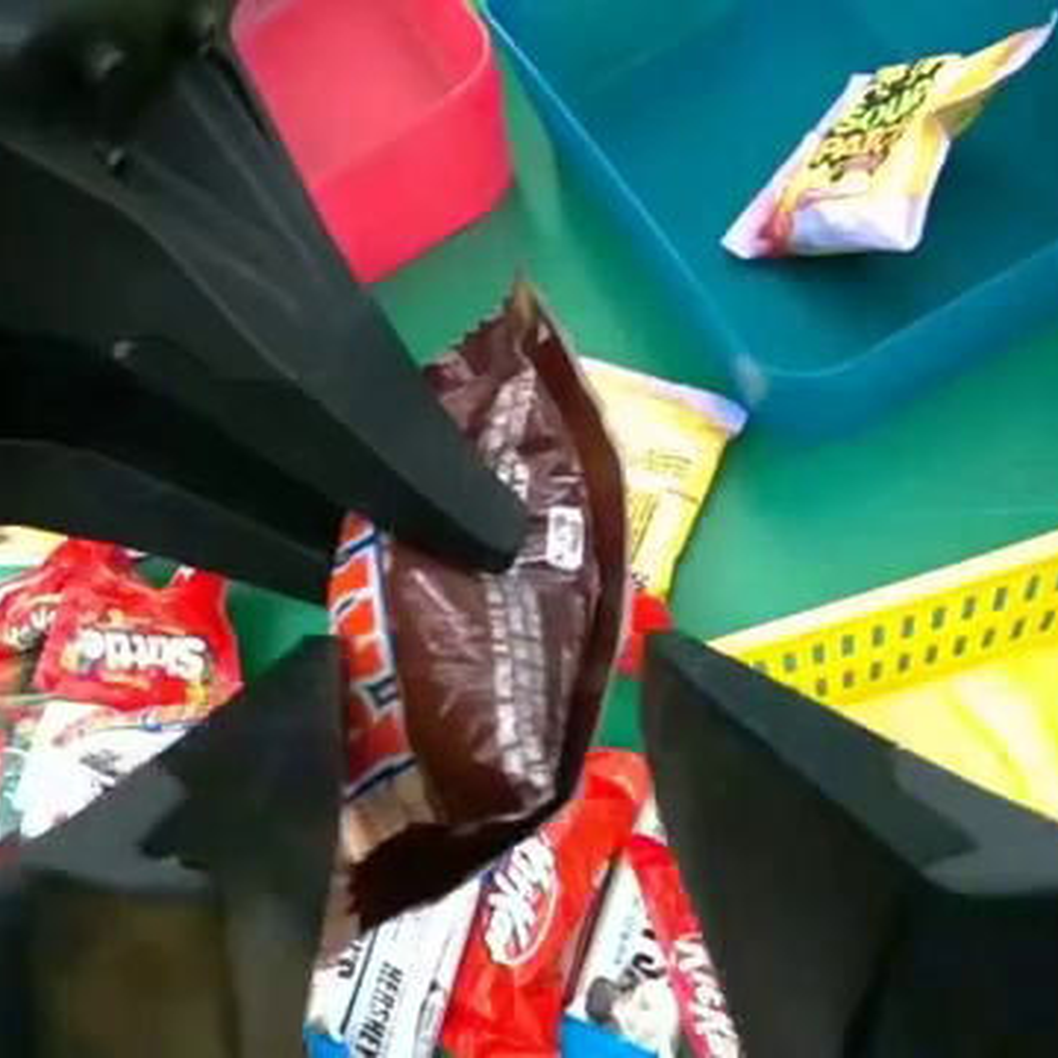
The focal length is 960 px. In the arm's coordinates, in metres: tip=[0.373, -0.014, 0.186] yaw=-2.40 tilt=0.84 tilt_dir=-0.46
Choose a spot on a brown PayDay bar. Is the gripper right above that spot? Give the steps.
Brown PayDay bar: pixel (477, 648)
Where the gripper would land: (484, 691)
Error right in the picture ≈ 0.001 m
Error up in the picture ≈ 0.003 m
Picture right, in the arm's axes = (cos(yaw), sin(yaw)) = (cos(-2.40), sin(-2.40)) = (-0.737, -0.675)
Picture up, in the arm's axes = (-sin(yaw), cos(yaw)) = (0.675, -0.737)
Move = error right × picture right + error up × picture up = 0.001 × (-0.737, -0.675) + 0.003 × (0.675, -0.737) = (0.001, -0.003) m
Goal = tip + move = (0.373, -0.014) + (0.001, -0.003) = (0.374, -0.017) m
Distance to move = √(0.001² + (-0.003)²) = 0.003 m
Lined up (within 0.02 m)? 0.003 < 0.02, so yes
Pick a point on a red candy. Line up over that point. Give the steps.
Red candy: pixel (545, 880)
Where the gripper would land: (484, 691)
Error right in the picture ≈ -0.035 m, ignoring height (the point only appears right of the landing spot because of the viewpoint)
Error up in the picture ≈ -0.010 m
Picture right, in the arm's axes = (cos(yaw), sin(yaw)) = (cos(-2.40), sin(-2.40)) = (-0.737, -0.675)
Picture up, in the arm's axes = (-sin(yaw), cos(yaw)) = (0.675, -0.737)
Move = error right × picture right + error up × picture up = -0.035 × (-0.737, -0.675) + (-0.010) × (0.675, -0.737) = (0.019, 0.031) m
Goal = tip + move = (0.373, -0.014) + (0.019, 0.031) = (0.392, 0.017) m
Distance to move = √(0.019² + 0.031²) = 0.036 m
Lined up before moving (within 0.02 m)? 0.036 ≥ 0.02, so no
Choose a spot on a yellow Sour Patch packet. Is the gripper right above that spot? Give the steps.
Yellow Sour Patch packet: pixel (844, 201)
Where the gripper would land: (484, 691)
Error right in the picture ≈ 0.071 m
Error up in the picture ≈ 0.168 m
Picture right, in the arm's axes = (cos(yaw), sin(yaw)) = (cos(-2.40), sin(-2.40)) = (-0.737, -0.675)
Picture up, in the arm's axes = (-sin(yaw), cos(yaw)) = (0.675, -0.737)
Move = error right × picture right + error up × picture up = 0.071 × (-0.737, -0.675) + 0.168 × (0.675, -0.737) = (0.061, -0.172) m
Goal = tip + move = (0.373, -0.014) + (0.061, -0.172) = (0.434, -0.186) m
Distance to move = √(0.061² + (-0.172)²) = 0.182 m
Lined up (within 0.02 m)? 0.182 ≥ 0.02, so no
